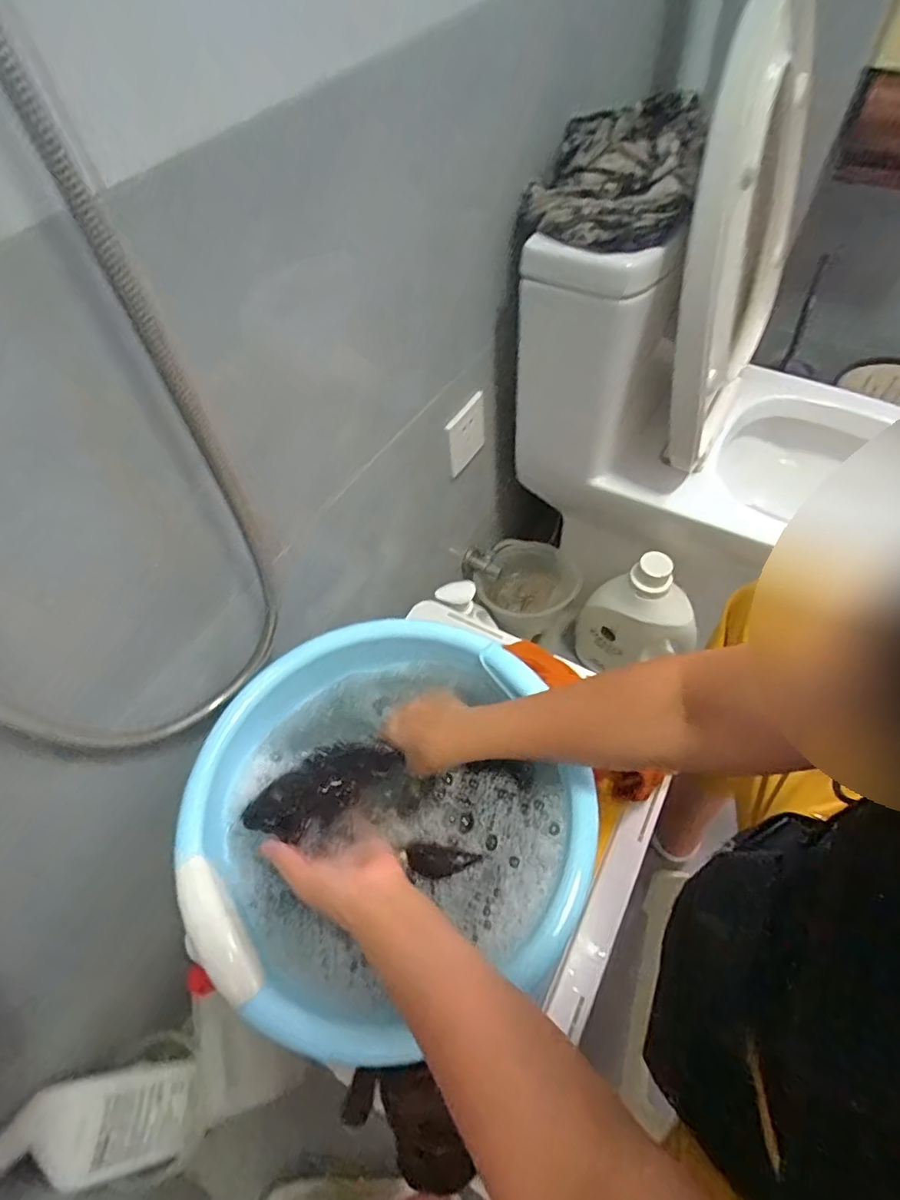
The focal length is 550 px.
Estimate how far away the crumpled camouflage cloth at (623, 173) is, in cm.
59.7
